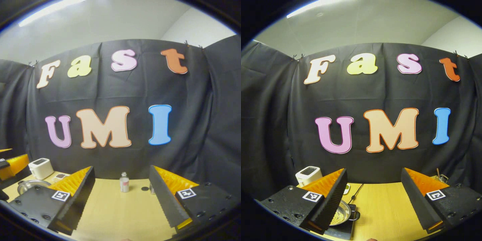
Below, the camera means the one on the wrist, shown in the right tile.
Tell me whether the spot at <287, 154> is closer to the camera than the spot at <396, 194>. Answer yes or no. No
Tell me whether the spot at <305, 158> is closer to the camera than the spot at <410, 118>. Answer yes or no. No
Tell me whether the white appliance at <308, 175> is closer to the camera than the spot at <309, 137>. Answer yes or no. Yes
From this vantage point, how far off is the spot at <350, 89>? 28.8 in
